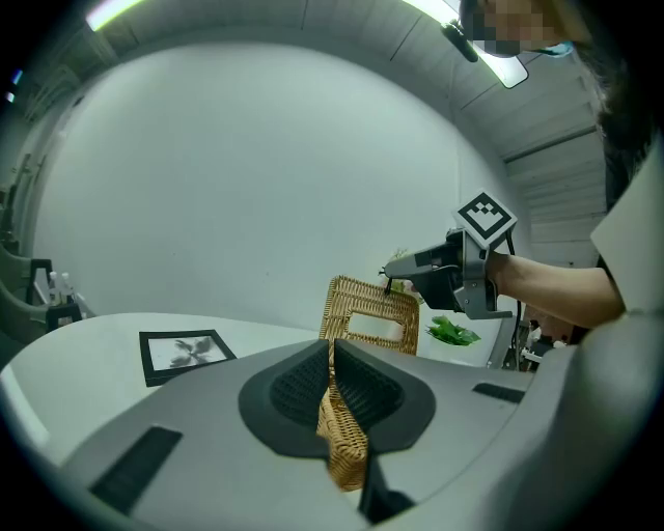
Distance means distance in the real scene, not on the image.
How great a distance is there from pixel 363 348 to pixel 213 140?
785mm

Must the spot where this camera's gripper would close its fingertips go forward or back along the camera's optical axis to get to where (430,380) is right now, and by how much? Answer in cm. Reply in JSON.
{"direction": "back", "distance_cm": 6.1}

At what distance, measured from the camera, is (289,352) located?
0.081m

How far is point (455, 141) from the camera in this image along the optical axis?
766 mm

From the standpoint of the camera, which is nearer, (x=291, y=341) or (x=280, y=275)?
(x=291, y=341)

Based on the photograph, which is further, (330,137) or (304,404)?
(330,137)

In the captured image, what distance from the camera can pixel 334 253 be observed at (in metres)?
0.548

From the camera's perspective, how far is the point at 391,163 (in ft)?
2.002

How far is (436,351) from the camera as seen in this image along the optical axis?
0.463 meters

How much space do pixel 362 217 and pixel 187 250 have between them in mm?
638

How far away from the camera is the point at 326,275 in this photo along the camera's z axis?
0.541m

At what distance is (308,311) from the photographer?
1.725 feet

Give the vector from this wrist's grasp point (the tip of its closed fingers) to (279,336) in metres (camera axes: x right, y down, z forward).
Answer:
(-0.159, 0.154, 0.302)

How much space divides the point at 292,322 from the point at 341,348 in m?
0.462

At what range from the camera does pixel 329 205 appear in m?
0.540

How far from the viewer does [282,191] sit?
19.57 inches

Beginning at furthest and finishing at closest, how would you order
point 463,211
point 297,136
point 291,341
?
point 297,136 > point 291,341 > point 463,211

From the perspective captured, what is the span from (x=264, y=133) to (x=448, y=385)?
0.760 m

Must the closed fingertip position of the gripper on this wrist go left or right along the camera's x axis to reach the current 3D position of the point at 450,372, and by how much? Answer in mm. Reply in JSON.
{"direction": "right", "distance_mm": 43}

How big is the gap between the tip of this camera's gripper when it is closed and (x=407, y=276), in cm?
14.8

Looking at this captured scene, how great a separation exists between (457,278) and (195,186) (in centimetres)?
75.2

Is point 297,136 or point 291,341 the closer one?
point 291,341

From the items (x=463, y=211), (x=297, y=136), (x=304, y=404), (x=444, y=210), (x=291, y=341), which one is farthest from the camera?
(x=444, y=210)

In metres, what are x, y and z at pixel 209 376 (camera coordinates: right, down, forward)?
(-0.050, 0.046, 0.046)

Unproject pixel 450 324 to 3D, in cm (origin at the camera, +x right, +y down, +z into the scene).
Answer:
(42.5, 21.7, 46.6)

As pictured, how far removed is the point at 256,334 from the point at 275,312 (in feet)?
0.404

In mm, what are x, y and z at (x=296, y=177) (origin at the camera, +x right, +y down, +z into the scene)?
(-129, -305, 507)
